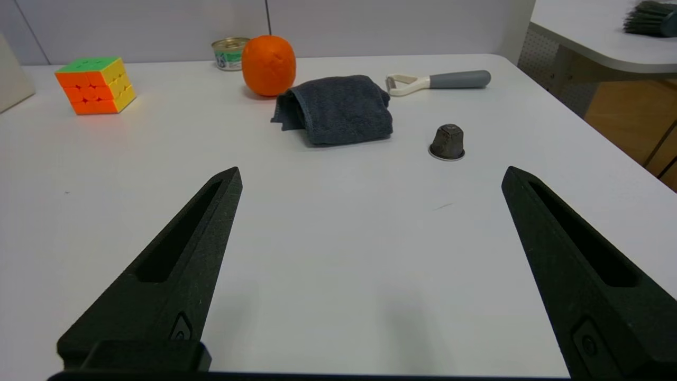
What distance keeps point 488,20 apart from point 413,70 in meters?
0.168

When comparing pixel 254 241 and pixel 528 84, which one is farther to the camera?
pixel 528 84

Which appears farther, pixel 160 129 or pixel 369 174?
pixel 160 129

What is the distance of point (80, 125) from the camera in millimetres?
422

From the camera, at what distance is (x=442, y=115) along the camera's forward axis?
0.419 meters

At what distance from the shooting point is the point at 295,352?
0.198 meters

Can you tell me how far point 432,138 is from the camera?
37.8cm

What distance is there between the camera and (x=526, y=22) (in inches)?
23.08

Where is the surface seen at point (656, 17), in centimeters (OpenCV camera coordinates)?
(61.4, -34.1, 66.5)

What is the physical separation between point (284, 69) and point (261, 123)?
82 millimetres

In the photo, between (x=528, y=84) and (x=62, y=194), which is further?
(x=528, y=84)

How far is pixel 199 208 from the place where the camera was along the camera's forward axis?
97mm

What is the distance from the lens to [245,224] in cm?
28.0

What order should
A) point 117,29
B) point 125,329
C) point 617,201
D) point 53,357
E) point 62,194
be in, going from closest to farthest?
point 125,329, point 53,357, point 617,201, point 62,194, point 117,29

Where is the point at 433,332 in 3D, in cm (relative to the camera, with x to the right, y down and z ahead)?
(5.6, 8.4, 20.6)

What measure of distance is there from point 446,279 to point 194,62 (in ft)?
1.883

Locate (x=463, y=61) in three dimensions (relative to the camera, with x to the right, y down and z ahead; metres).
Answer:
(0.209, -0.225, 0.586)

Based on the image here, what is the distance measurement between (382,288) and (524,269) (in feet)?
0.335

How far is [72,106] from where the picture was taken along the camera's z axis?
46.3 centimetres

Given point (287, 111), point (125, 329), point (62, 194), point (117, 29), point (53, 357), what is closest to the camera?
point (125, 329)

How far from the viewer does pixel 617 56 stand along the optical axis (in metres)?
0.604

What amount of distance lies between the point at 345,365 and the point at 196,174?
9.20 inches

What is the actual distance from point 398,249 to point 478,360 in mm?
90
